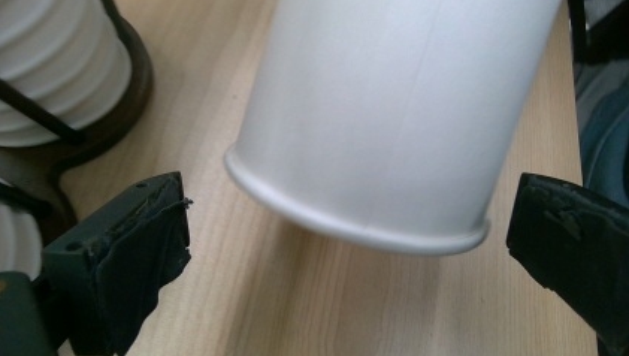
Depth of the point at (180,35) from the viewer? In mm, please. 204
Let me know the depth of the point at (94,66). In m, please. 0.148
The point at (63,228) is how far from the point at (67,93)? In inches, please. 2.4
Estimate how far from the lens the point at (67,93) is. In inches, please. 5.6
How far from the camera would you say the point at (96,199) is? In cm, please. 16.3
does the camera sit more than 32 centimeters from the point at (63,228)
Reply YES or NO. NO.
